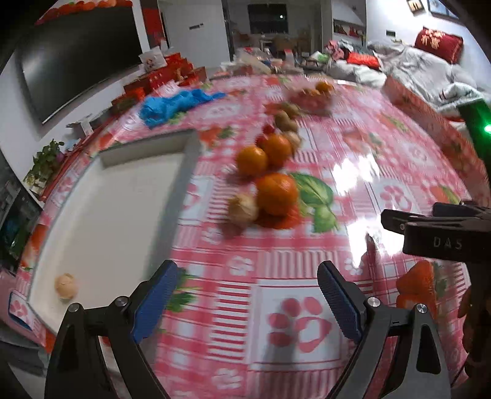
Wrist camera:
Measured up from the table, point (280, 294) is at 0.000m.
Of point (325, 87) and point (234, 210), point (234, 210) is lower.
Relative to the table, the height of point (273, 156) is 0.020m.
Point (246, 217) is 0.017m above the table.
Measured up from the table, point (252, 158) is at 0.026m.
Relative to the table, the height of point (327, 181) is 0.000m.
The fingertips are 0.024m off the table.
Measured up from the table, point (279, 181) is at 0.031m.
